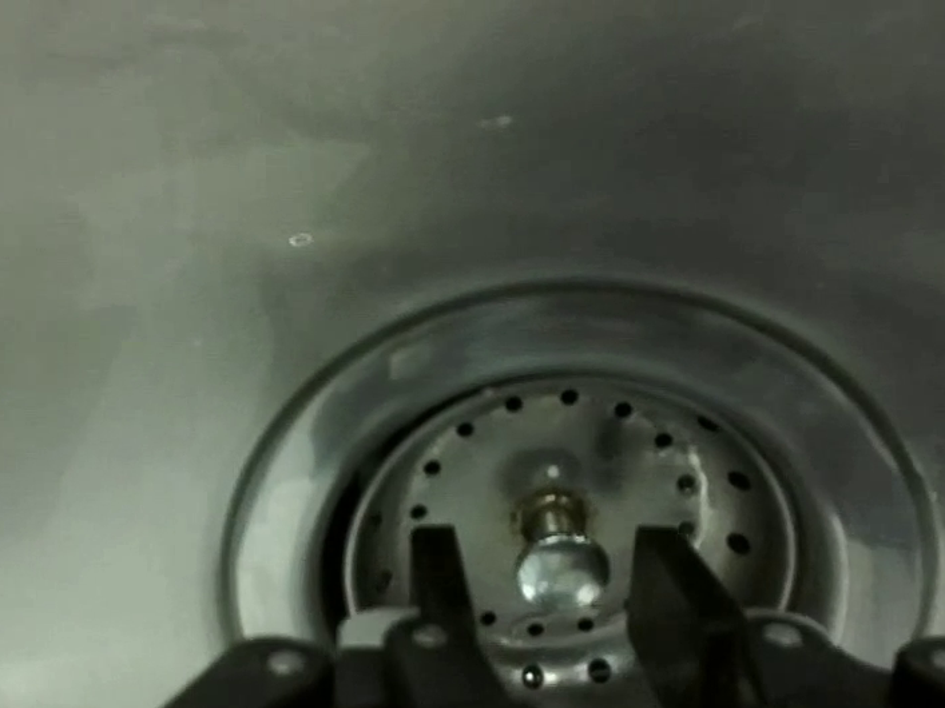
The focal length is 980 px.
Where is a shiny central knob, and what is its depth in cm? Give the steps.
Pixel: (562, 565)
Endpoints: (524, 549), (602, 549)
Size in the image = 602 - 524 = 78 px
Physical size ≈ 1.3 cm
Depth = focal length × physical size / size in the image = 980 × 1.3 / 78 = 16.3 cm
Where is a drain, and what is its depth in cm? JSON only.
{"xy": [555, 462], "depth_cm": 15.8}
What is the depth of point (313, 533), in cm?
16.2
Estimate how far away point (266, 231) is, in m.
0.139
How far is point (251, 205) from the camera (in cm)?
13.7
